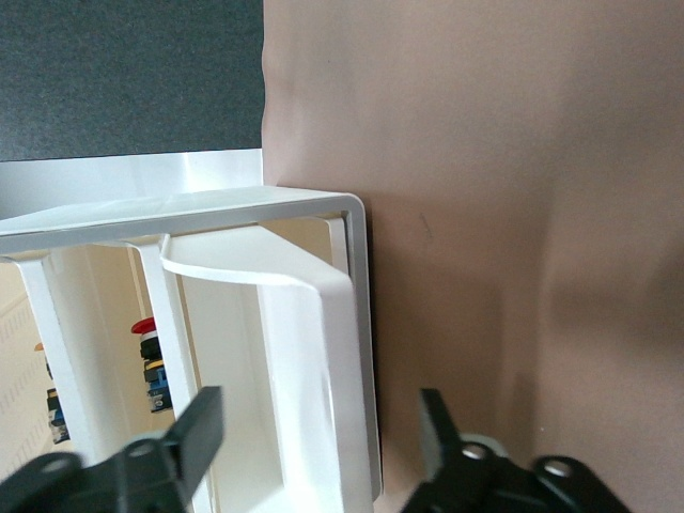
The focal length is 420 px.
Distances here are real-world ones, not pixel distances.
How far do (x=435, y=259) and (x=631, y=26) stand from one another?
140 millimetres

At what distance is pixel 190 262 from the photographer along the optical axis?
0.182 metres

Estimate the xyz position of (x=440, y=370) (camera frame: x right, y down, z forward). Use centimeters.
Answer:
(5.7, 6.5, 24.8)

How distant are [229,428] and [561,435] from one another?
0.278 m

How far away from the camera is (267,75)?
0.591m

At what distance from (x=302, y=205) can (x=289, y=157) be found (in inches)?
10.51

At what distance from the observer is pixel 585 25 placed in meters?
0.133

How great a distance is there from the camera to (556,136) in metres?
0.149

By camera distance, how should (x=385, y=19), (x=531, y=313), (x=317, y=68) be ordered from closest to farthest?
(x=531, y=313)
(x=385, y=19)
(x=317, y=68)

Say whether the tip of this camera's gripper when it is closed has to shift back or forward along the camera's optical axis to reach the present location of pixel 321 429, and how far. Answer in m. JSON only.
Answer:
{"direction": "forward", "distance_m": 0.023}

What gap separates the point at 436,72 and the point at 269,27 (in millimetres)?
423

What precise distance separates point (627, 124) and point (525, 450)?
14.1cm

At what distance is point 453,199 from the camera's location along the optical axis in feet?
0.701

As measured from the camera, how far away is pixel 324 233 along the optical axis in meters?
0.322

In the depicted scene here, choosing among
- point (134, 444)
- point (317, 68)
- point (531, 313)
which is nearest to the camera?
point (134, 444)

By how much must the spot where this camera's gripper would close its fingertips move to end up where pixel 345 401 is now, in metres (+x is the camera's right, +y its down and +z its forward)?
(0.010, -0.009, -0.008)

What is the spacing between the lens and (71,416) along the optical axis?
27.4cm

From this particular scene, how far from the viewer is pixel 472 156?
0.195m

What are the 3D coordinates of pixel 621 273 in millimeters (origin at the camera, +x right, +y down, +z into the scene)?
(89, 4, 133)

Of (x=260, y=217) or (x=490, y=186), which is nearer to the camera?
(x=490, y=186)

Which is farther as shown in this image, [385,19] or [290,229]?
[290,229]

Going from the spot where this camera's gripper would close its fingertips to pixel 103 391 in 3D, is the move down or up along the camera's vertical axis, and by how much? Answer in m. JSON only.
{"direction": "down", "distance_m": 0.041}

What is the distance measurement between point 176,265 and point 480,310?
5.69 inches

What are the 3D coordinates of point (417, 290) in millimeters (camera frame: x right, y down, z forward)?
(46, 19, 264)

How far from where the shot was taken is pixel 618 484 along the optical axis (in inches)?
5.66

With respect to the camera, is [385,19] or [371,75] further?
[371,75]

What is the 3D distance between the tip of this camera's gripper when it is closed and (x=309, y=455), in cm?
8.3
